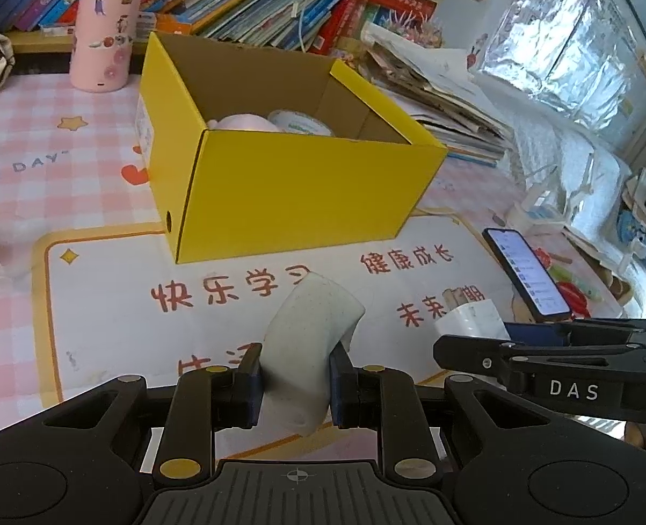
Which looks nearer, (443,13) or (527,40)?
(443,13)

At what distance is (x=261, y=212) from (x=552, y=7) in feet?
5.250

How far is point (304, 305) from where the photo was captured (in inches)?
5.77

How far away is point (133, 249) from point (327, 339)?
8.74 inches

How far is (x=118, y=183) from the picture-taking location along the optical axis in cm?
33.9

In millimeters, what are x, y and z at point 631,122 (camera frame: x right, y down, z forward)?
(2409, -1055, 2279)

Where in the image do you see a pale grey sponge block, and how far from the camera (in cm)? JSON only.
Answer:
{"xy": [311, 329], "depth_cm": 13.9}

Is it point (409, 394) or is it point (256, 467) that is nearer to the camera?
point (256, 467)

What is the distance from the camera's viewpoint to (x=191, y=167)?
0.804 feet

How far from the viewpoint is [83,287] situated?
252 millimetres

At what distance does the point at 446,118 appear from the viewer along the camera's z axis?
2.182 ft

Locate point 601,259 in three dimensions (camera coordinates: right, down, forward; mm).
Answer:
(1181, -5, 1401)

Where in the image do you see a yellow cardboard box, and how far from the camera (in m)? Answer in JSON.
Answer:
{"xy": [298, 185], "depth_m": 0.304}

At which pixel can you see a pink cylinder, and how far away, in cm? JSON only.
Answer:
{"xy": [104, 28], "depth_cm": 38.0}

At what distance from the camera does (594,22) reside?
1302 mm

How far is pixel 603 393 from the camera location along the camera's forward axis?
11.6 centimetres

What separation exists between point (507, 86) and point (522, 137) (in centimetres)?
29.7

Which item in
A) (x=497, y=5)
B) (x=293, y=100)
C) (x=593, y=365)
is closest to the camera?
(x=593, y=365)

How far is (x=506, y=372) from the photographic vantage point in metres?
0.160

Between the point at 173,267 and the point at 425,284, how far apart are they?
0.822 feet
